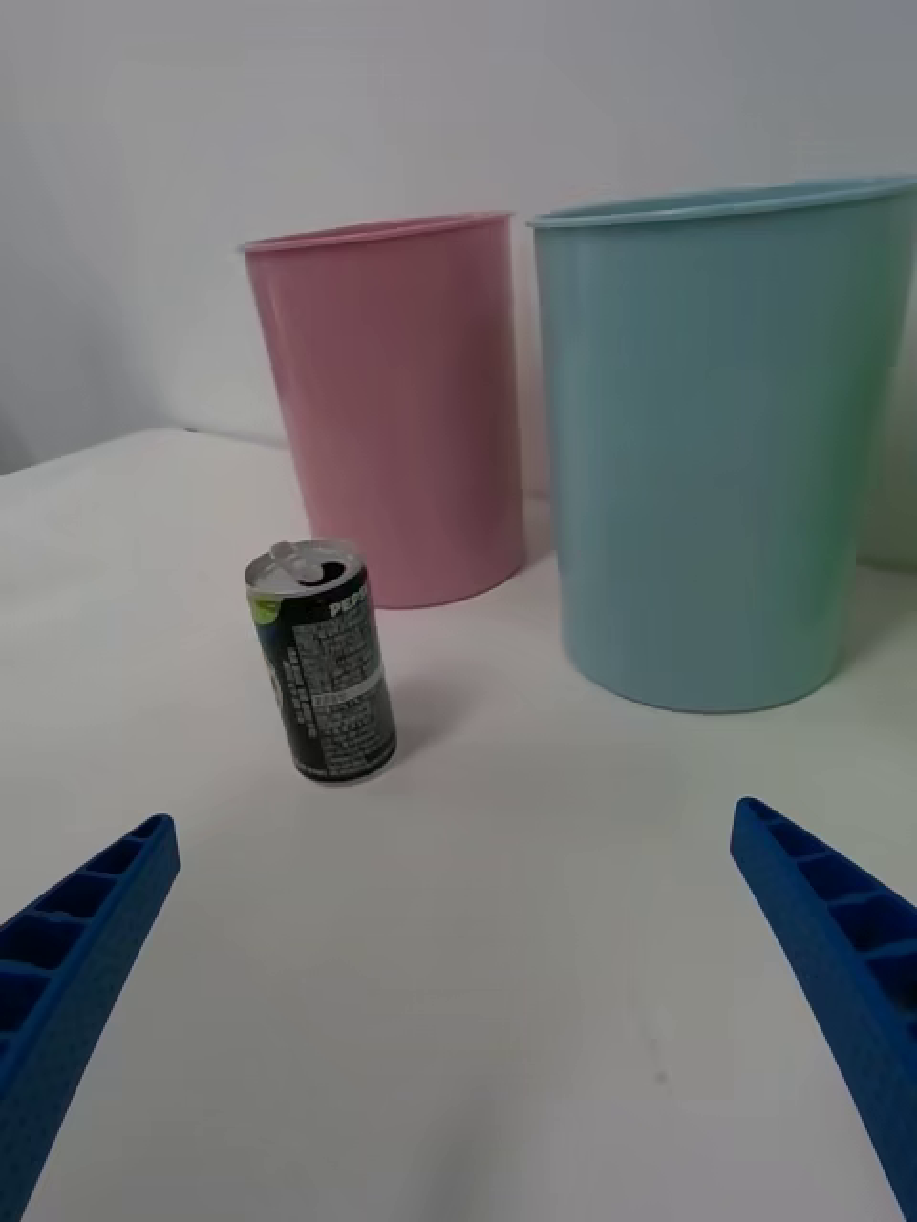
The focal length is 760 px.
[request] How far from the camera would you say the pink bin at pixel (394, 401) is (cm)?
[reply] 42.5 cm
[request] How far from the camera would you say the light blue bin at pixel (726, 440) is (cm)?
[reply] 29.5 cm
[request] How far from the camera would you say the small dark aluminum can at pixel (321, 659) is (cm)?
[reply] 31.7 cm
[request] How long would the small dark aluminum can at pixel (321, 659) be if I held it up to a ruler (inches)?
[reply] 4.4 in
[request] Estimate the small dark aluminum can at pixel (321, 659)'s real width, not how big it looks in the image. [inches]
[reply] 2.0 in
